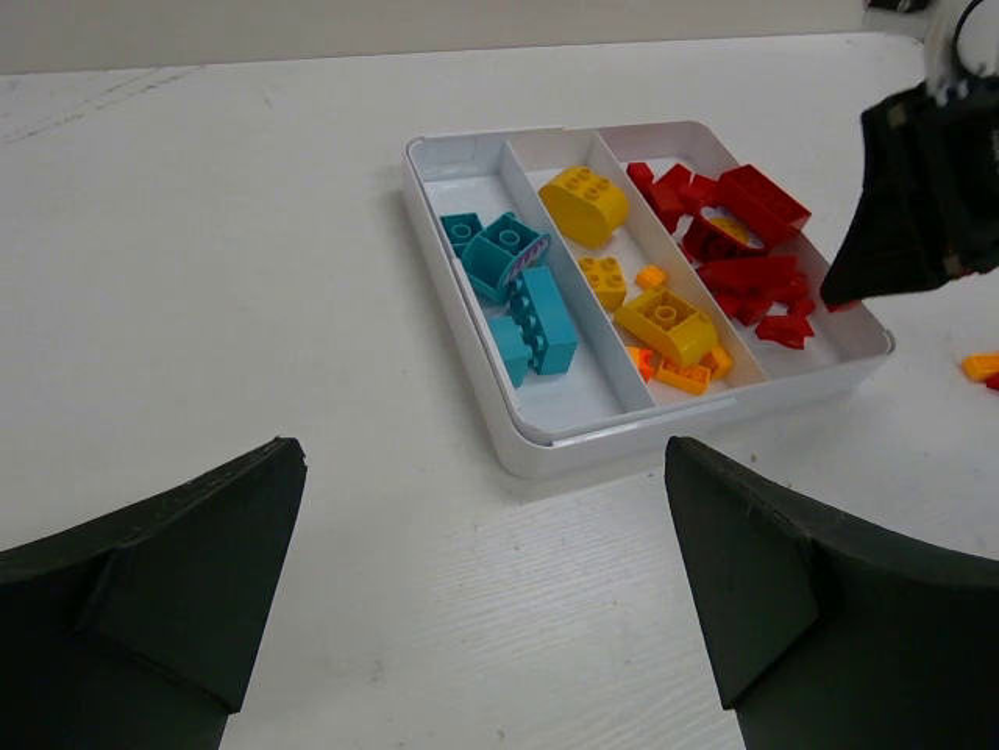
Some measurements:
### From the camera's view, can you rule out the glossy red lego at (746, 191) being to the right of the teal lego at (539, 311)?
no

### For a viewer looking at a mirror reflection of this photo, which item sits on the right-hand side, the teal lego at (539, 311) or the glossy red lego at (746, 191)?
the teal lego

